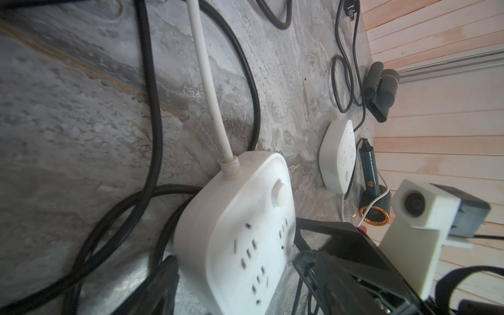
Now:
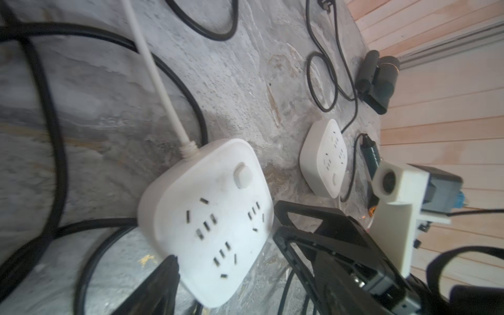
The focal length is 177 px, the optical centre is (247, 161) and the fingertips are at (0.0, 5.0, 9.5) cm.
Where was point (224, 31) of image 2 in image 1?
[282, 20]
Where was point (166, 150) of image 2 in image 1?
[228, 127]
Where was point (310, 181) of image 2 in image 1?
[325, 176]
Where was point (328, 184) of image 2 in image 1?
[342, 180]
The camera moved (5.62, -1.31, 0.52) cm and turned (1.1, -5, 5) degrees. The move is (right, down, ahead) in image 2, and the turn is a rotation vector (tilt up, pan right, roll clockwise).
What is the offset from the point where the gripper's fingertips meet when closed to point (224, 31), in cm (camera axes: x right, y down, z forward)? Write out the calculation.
Same point in image 1: (282, 20)
Lens distortion: small
Without the rotation = (282, 20) rotated by (-1.1, 5, -5) degrees = (285, 20)
Parallax in x = 285 - 224 = 61 px
Pixels from centre = 285 - 247 = 38 px
Depth = (focal length * move right - pixels from centre * move ahead) / parallax = (177 * 5.62 - 38 * 0.52) / 61 = (994.74 - 19.76) / 61 = 974.98 / 61 = 16.0 cm
Right of the camera: about -2.1 cm
Down from the camera: about -11.0 cm
Offset = (right, down, depth) - fingertips = (-2.1, -11.0, 16.0) - (0.0, 5.0, 9.5) = (-2.1, -16.0, 6.5) cm
Between the fingers? no
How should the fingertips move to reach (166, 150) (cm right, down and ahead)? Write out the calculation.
Same point in image 1: (228, 127)
Lens distortion: small
Without the rotation = (228, 127) rotated by (-1.1, 5, -5) degrees = (241, 132)
Parallax in x = 241 - 166 = 75 px
Pixels from centre = 241 - 247 = -6 px
Depth = (focal length * move right - pixels from centre * move ahead) / parallax = (177 * 5.62 - (-6) * 0.52) / 75 = (994.74 - (-3.12)) / 75 = 997.86 / 75 = 13.3 cm
Right of the camera = (x - centre x) * depth / focal length = (166 - 247) * 13.3 / 177 = -6.1 cm
Down from the camera = (y - centre y) * depth / focal length = (150 - 161) * 13.3 / 177 = -0.8 cm
Offset = (right, down, depth) - fingertips = (-6.1, -0.8, 13.3) - (0.0, 5.0, 9.5) = (-6.1, -5.8, 3.8) cm
Between the fingers? no
